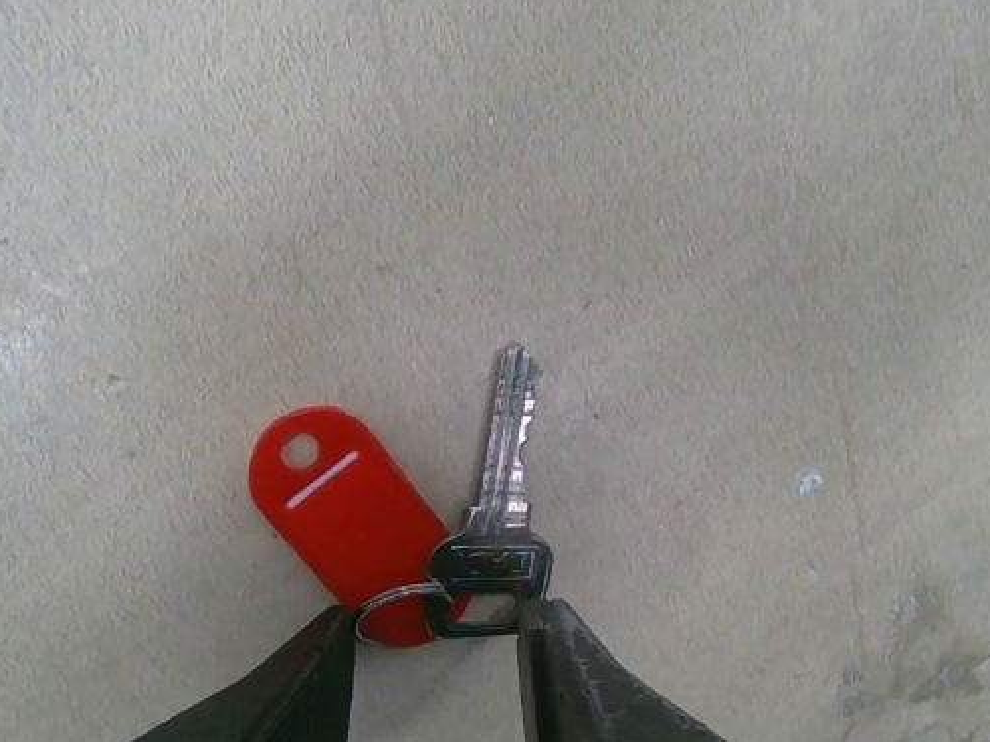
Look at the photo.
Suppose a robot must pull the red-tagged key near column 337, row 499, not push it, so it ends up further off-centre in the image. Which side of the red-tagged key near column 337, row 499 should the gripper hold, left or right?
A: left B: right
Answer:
A
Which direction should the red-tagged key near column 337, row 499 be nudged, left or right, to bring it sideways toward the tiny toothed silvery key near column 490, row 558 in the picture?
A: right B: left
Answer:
A
